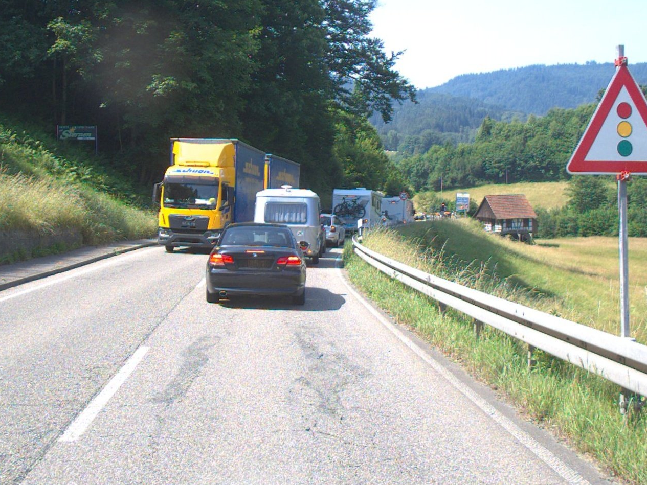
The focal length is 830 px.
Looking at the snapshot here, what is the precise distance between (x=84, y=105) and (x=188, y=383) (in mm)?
49909

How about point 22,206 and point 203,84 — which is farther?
point 203,84

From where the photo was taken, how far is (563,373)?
7071 millimetres

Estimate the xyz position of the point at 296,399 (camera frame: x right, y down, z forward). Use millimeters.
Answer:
(-230, 1259, 6998)

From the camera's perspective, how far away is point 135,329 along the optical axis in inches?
421

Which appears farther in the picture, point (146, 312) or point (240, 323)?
point (146, 312)

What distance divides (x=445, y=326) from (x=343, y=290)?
6840 millimetres

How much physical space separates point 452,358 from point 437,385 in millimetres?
1605

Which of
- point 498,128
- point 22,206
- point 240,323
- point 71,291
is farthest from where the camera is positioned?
point 22,206

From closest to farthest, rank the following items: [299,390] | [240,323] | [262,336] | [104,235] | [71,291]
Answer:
1. [299,390]
2. [262,336]
3. [240,323]
4. [71,291]
5. [104,235]

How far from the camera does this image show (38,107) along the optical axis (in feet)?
152

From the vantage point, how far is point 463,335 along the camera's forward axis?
31.6ft

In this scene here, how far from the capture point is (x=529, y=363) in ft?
25.6

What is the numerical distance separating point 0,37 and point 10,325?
3617cm

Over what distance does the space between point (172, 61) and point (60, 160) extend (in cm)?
767

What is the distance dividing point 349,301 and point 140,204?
91.4 feet

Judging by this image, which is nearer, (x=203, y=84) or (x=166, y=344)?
(x=166, y=344)

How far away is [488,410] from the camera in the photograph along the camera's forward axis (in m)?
6.91

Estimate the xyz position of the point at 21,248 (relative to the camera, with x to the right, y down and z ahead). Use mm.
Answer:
(-8209, 155, 22004)

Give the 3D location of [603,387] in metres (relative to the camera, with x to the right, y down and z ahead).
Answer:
(2.17, 1.07, 6.60)

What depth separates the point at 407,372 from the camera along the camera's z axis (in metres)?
8.42

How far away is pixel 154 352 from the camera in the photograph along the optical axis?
893 cm

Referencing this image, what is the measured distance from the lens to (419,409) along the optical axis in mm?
6842
